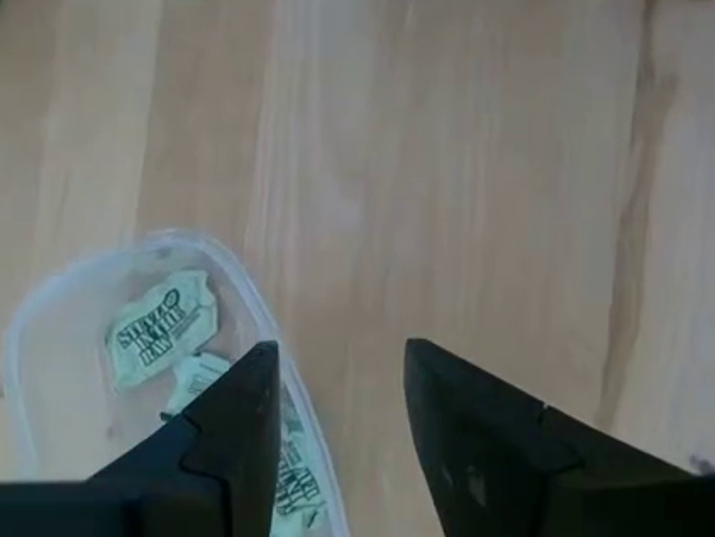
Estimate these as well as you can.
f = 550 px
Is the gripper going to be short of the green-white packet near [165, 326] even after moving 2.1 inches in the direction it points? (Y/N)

Y

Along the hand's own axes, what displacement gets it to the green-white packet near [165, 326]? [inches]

2.3 inches to the left; 1.7 inches down; 3.9 inches forward

